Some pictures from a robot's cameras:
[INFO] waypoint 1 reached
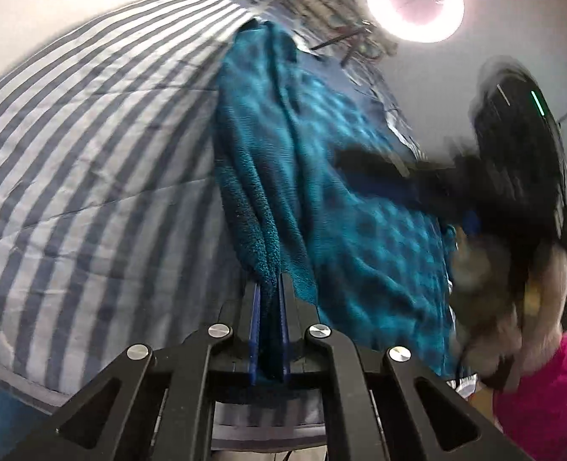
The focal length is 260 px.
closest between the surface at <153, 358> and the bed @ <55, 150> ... The surface at <153, 358>
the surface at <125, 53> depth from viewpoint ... 194mm
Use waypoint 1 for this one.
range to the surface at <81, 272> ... 116mm
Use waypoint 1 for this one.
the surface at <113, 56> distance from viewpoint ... 182mm
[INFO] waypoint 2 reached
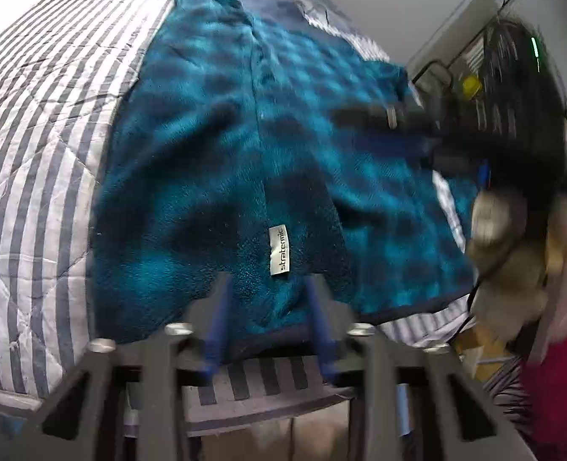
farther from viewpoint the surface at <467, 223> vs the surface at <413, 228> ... The surface at <467, 223>
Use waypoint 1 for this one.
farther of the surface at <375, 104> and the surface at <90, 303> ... The surface at <375, 104>
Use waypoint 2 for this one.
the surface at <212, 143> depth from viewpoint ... 190mm
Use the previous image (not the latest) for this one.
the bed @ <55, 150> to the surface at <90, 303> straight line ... 111mm
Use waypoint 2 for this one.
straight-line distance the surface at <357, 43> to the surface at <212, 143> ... 713mm
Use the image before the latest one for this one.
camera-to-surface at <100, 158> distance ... 150mm
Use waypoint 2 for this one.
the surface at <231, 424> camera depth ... 128mm
